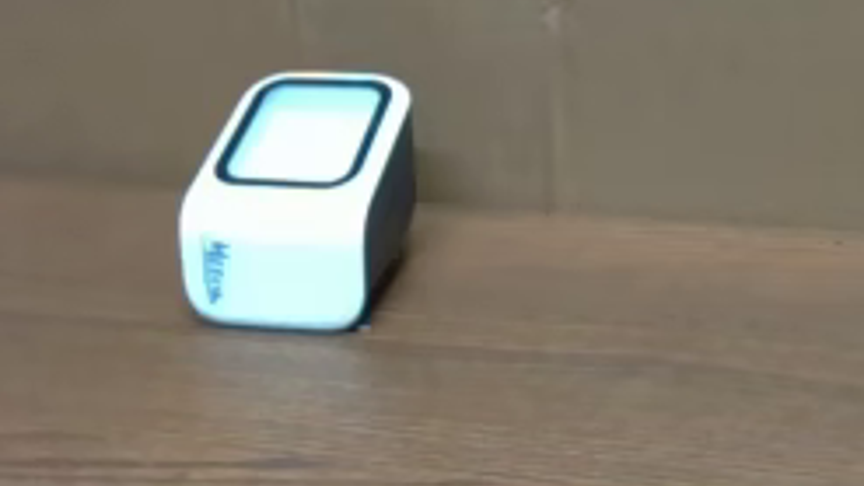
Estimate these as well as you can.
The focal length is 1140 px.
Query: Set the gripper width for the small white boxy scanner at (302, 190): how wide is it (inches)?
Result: about 4 inches
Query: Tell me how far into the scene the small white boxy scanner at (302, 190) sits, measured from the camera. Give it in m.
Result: about 0.52 metres
